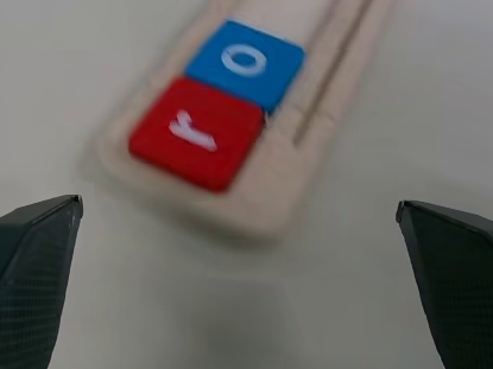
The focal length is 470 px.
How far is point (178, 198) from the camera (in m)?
0.130
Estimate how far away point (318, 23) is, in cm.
17.4
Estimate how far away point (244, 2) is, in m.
0.181
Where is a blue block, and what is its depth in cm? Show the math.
Pixel: (244, 61)
Opposite edges: (205, 44), (290, 82)
Size in the image = √((290 − 205)² + (82 − 44)²) = 93 px
True size ≈ 3.1 cm
Distance = focal length × true size ÷ size in the image = 470 × 3.1 ÷ 93 = 15.7 cm
